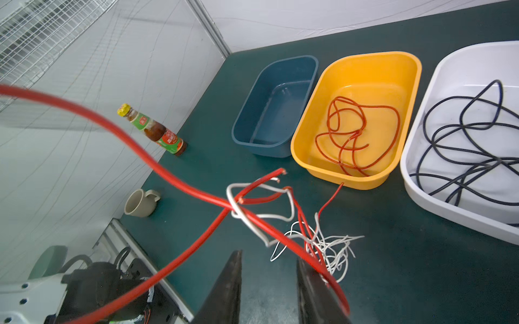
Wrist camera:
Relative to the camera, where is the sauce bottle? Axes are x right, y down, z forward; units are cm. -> (-30.4, -7.2, 51.2)
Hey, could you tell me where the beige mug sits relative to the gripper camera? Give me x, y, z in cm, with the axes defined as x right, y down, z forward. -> (-32.1, 11.0, 47.7)
